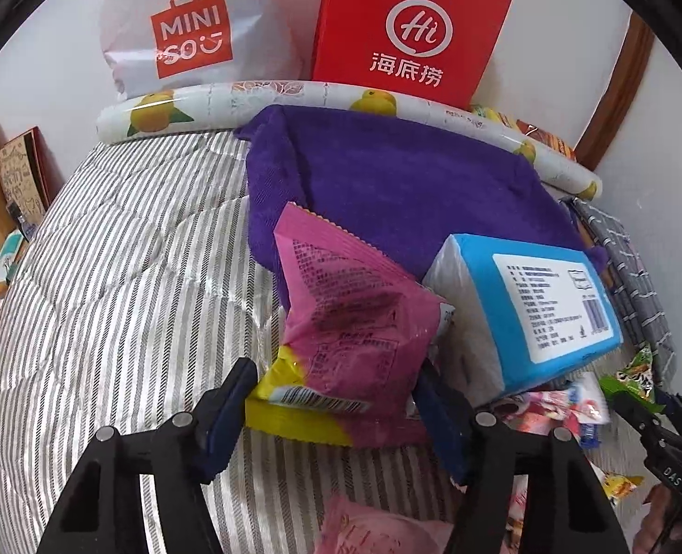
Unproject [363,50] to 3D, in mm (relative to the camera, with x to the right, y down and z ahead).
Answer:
(29, -275, 263)

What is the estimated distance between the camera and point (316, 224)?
0.351 ft

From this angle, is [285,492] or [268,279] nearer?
[285,492]

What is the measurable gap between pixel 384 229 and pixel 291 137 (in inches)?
5.15

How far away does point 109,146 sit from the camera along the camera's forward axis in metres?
0.237

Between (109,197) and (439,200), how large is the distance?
12.50 inches

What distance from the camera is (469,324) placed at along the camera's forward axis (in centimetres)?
12.9

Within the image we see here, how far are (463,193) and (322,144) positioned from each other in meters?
0.156

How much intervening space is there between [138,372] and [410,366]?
14.2cm

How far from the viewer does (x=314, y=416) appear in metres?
0.105

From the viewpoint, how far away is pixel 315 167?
24.5 centimetres

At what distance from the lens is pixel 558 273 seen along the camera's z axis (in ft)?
0.480

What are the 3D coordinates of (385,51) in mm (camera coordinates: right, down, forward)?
(57, -276, 264)

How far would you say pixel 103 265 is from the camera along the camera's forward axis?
0.153m

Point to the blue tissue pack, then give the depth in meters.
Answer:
[523, 311], 0.122 meters

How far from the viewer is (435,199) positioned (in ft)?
0.844

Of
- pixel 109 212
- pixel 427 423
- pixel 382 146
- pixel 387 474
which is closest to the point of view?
pixel 427 423

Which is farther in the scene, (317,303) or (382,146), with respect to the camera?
(382,146)

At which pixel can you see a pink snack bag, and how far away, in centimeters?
(351,330), 10.5 centimeters
